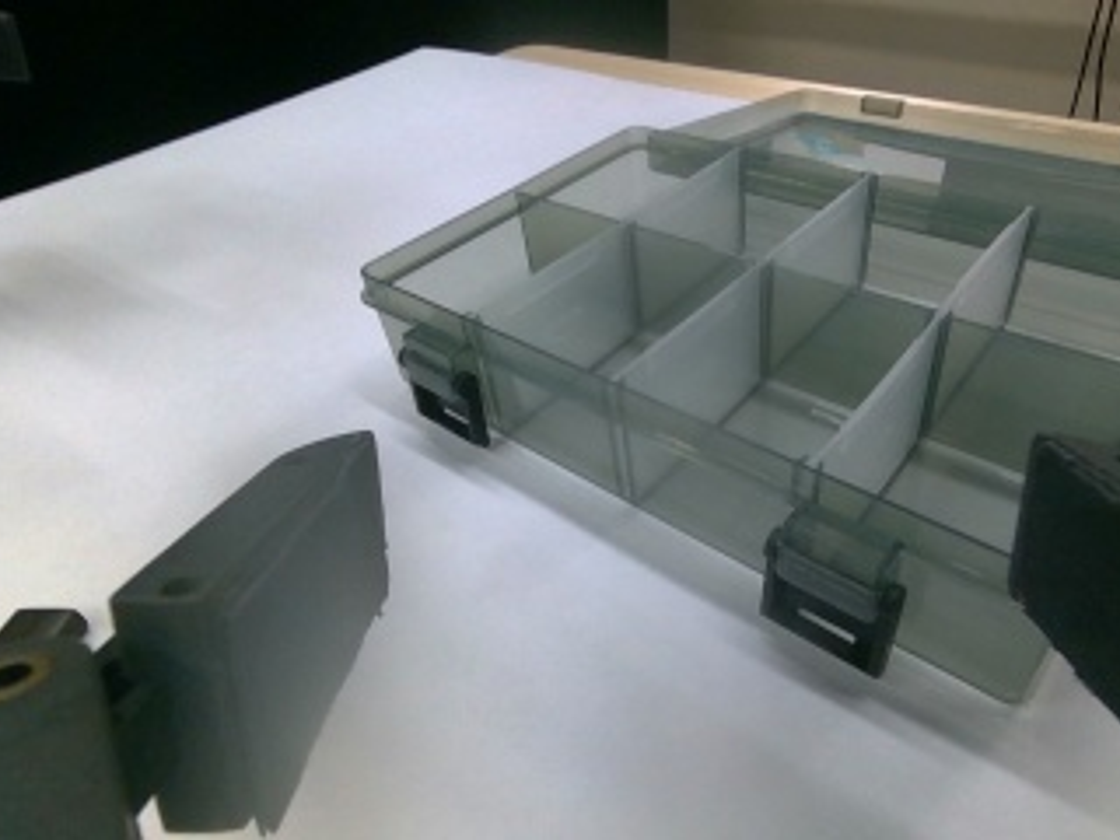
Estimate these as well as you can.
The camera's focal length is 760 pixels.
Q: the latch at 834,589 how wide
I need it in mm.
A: It's about 27 mm across.
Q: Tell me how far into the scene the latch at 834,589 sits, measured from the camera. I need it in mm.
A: Close to 140 mm.
